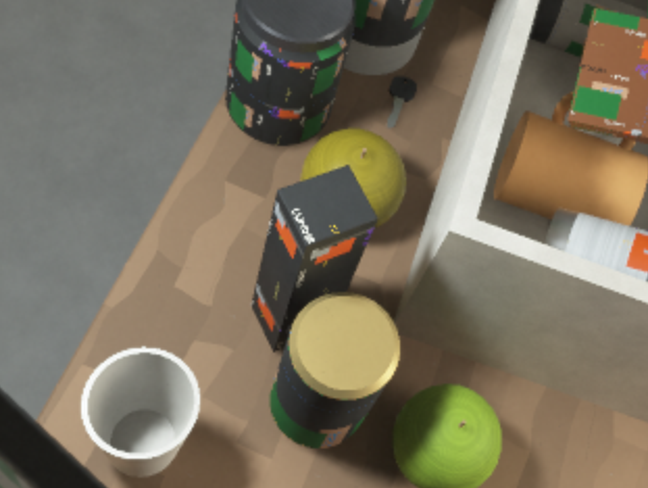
<question>From where this photo was taken, how far away is the spot at <536, 226> (inches)? Roughly is fine. Write numbers in words.</question>
<answer>Thirty-one inches</answer>
<question>Which lies at the greater depth: the spot at <415, 90> or the spot at <351, 199>?</question>
<answer>The spot at <415, 90></answer>
<question>Tell me the distance from the viewpoint to the spot at <424, 482>. Report lengths in inches. Roughly is fine. Write numbers in words.</question>
<answer>Twenty-six inches</answer>
